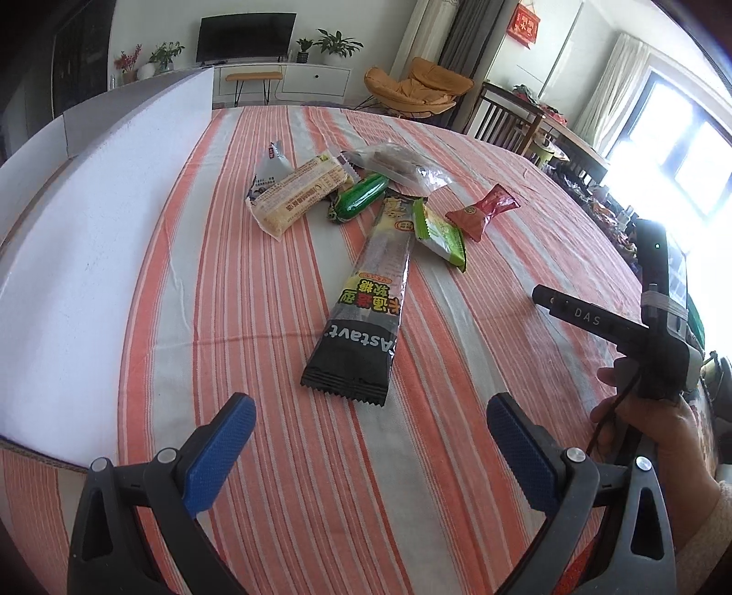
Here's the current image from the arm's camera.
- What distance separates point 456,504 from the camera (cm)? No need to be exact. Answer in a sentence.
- The z-distance from the camera to point 456,504 is 12 cm.
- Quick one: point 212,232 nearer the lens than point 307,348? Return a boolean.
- False
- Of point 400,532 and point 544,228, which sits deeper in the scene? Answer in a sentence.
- Of point 400,532 and point 544,228, the more distant from the viewpoint is point 544,228.
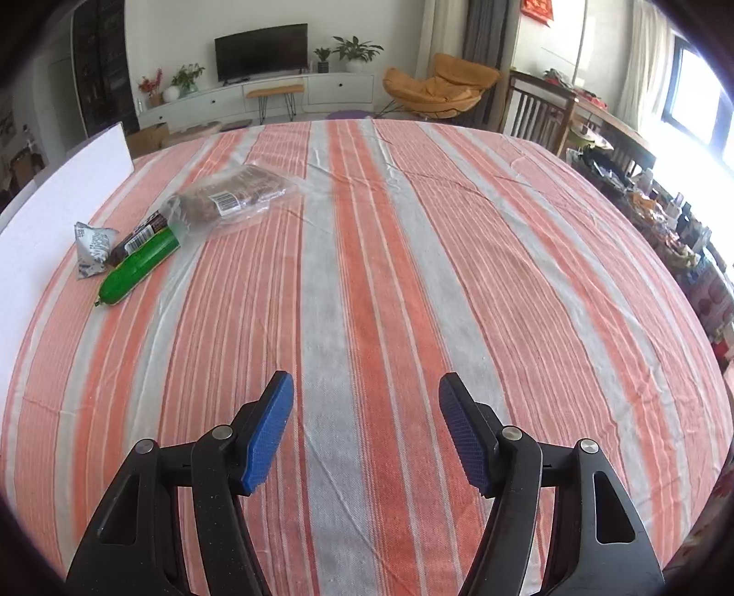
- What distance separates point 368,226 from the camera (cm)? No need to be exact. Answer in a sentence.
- The z-distance from the camera to point 368,226 is 22 cm.
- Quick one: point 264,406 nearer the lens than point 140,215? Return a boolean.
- True
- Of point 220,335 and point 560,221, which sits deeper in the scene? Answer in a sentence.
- Of point 220,335 and point 560,221, the more distant from the viewpoint is point 560,221.
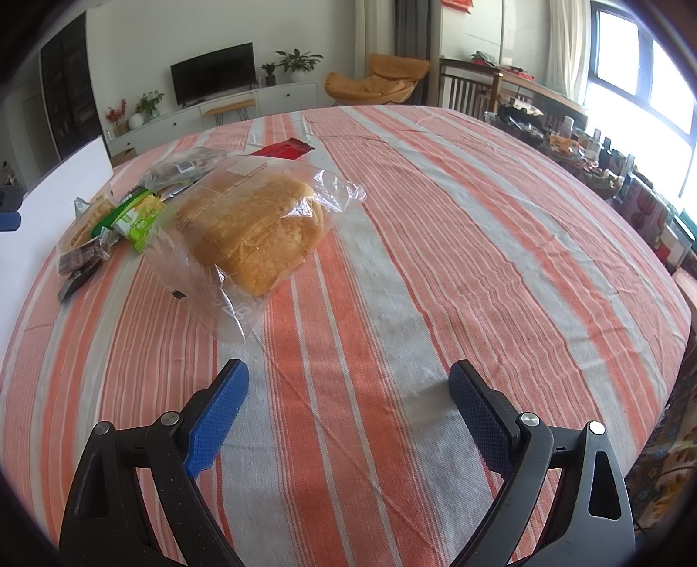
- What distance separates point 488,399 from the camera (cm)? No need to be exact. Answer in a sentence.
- The z-distance from the camera to point 488,399 is 7 cm.
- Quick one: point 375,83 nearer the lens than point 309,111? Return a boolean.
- False
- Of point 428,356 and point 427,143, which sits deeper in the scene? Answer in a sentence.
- Of point 428,356 and point 427,143, the more distant from the viewpoint is point 427,143.
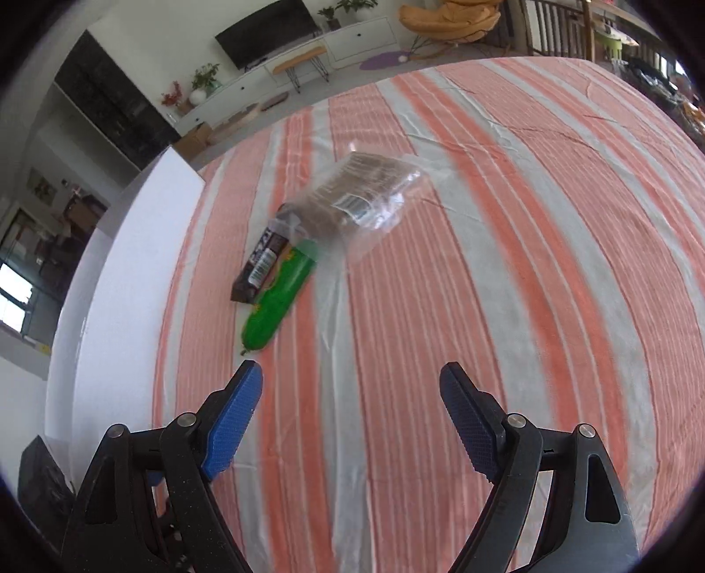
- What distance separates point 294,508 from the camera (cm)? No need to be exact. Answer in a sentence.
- The z-distance from the camera to point 294,508 is 13 cm.
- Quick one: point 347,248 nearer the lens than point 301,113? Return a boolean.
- True
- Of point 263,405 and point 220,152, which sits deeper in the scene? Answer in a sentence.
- Of point 263,405 and point 220,152, the more distant from the viewpoint is point 220,152.
